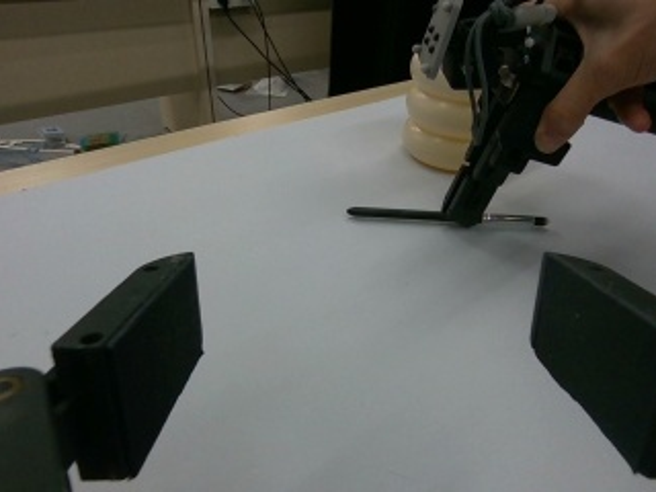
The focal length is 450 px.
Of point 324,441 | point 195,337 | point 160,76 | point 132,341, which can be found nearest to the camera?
point 132,341

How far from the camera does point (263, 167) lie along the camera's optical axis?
0.412 metres

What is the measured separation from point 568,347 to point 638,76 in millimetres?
219

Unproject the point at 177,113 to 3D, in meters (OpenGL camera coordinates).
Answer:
(-0.672, 0.591, -1.990)

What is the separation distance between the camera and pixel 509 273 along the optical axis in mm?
299

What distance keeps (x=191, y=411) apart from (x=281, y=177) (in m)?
0.237

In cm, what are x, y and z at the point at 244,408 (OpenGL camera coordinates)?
(-3.9, -7.7, -21.0)

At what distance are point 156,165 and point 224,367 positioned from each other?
251 millimetres

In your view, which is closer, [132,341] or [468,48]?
[132,341]

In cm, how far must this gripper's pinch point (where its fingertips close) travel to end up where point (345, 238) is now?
21.1

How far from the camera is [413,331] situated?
254 mm

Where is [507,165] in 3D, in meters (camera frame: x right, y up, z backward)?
(0.112, 0.050, -0.275)

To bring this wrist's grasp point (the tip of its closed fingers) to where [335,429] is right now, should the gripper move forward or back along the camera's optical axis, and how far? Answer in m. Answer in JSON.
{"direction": "forward", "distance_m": 0.090}

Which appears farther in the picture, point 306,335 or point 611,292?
point 306,335

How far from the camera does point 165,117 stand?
2147mm

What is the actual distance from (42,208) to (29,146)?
2.061 m

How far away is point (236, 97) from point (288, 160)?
2051 millimetres

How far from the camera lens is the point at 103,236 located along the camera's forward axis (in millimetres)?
317

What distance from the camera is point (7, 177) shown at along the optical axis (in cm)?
42.6

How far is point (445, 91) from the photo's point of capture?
372 millimetres

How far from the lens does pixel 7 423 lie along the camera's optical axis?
0.176ft

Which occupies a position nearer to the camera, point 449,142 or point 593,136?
point 449,142

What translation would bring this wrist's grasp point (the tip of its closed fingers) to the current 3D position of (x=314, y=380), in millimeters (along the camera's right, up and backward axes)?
(-17, -60, -112)

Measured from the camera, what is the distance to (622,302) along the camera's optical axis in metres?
0.076

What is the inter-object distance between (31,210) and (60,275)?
9.6 cm

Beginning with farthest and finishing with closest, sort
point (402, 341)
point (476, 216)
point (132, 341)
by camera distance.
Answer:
point (476, 216)
point (402, 341)
point (132, 341)

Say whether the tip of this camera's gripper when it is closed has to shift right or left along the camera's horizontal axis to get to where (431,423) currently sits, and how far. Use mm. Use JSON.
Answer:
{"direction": "right", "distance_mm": 38}
